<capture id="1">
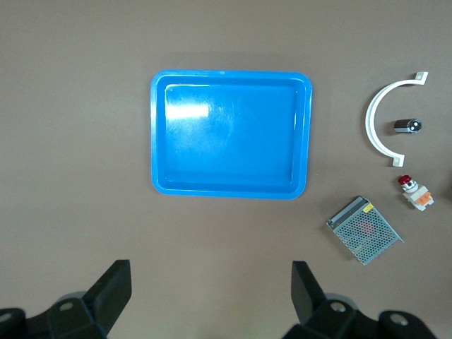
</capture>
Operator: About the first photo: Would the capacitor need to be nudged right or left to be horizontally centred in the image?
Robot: Left.
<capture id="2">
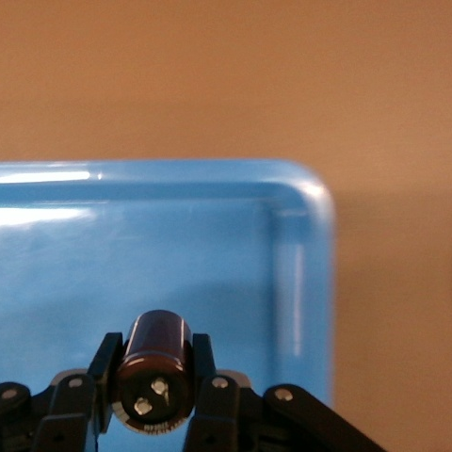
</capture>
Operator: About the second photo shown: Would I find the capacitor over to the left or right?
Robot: Left.
